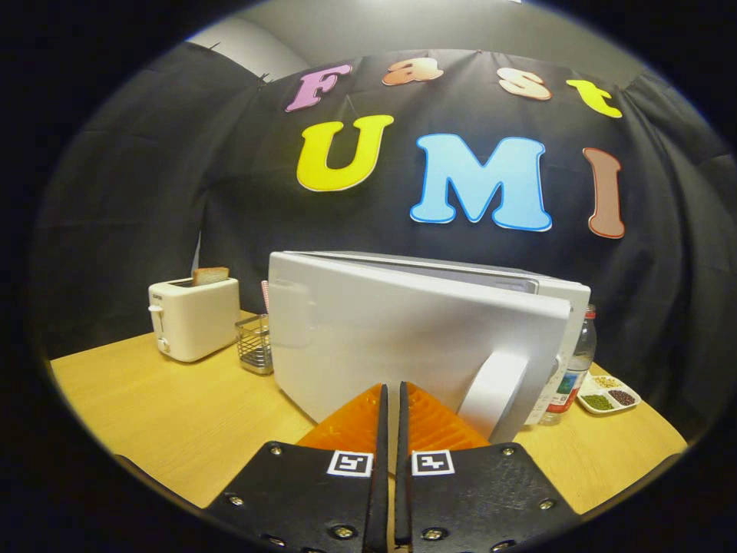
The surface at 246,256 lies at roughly 78.2 centimetres from the camera.
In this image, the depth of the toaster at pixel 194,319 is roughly 39.1 centimetres.
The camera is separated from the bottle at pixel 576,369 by 21.4 centimetres.
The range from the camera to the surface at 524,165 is 47.0 centimetres.
